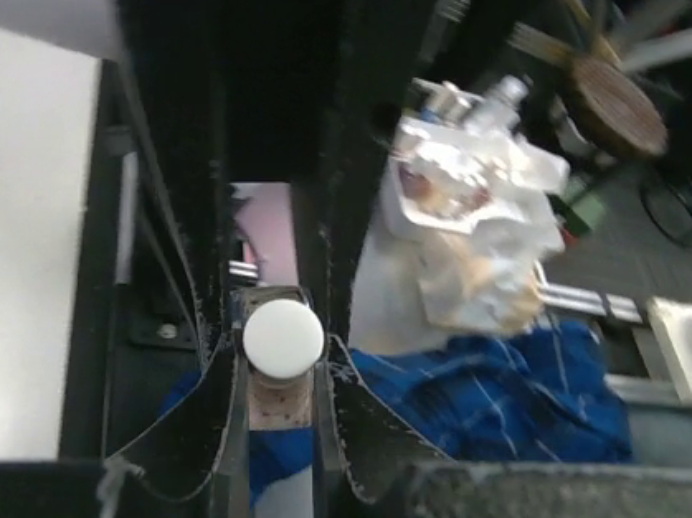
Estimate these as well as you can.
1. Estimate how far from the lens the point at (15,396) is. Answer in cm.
49.3cm
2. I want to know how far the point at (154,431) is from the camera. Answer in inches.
3.5in
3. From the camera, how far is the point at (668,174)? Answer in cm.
313.9cm
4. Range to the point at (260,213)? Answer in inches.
28.3in
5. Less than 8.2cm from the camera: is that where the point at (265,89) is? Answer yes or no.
no
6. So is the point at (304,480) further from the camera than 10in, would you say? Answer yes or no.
yes
